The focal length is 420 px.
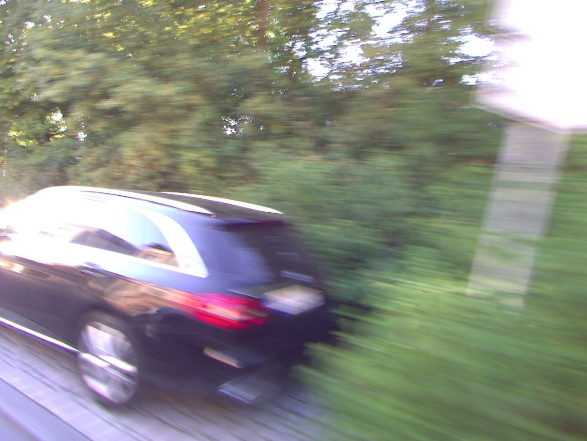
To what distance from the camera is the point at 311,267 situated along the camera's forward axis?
3706mm

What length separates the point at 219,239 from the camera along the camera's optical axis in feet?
9.05

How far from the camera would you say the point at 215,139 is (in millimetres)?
6412

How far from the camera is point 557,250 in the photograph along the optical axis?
1994 millimetres

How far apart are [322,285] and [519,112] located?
7.48 feet

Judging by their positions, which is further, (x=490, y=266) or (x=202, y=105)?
(x=202, y=105)

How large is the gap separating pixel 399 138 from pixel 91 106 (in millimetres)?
4110

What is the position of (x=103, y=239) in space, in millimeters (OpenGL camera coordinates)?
(-1451, -142, -3183)

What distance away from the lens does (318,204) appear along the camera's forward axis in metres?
4.45

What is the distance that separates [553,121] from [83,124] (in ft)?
20.3

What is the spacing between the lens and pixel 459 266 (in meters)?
3.04

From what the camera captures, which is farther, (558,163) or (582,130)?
(558,163)

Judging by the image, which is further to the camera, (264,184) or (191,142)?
(264,184)

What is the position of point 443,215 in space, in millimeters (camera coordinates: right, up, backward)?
(1399, 46, -3862)

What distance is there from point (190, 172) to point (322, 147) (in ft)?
10.8

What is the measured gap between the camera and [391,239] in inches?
167

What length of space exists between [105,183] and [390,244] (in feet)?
19.8

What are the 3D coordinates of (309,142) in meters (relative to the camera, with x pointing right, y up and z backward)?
(0.28, 1.28, -7.05)

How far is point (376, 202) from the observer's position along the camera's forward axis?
410cm

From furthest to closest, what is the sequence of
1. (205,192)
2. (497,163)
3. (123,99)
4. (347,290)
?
(205,192)
(123,99)
(497,163)
(347,290)

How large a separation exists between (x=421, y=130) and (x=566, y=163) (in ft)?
4.52

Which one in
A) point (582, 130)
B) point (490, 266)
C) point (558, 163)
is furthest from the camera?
point (558, 163)

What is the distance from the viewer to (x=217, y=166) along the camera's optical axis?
6085 millimetres
